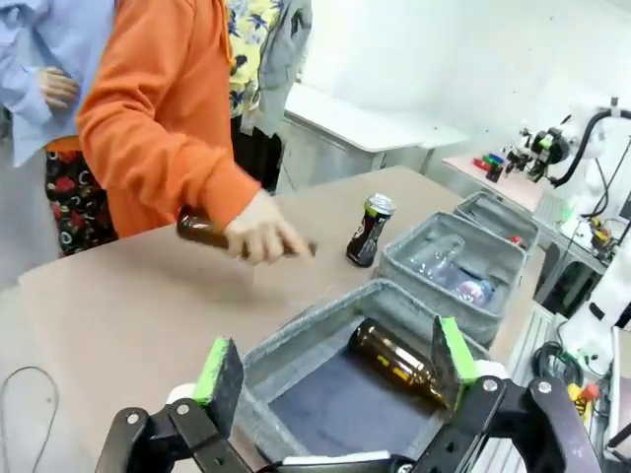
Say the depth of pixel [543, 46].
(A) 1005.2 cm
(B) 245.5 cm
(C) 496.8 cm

B

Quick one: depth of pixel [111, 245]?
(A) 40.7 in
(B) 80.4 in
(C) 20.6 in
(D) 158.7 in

C

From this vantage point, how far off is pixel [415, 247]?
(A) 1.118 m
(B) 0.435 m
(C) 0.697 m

C

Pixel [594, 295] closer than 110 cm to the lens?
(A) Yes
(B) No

A

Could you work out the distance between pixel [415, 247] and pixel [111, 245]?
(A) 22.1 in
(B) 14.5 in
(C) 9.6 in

A

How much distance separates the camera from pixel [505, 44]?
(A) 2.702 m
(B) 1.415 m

A

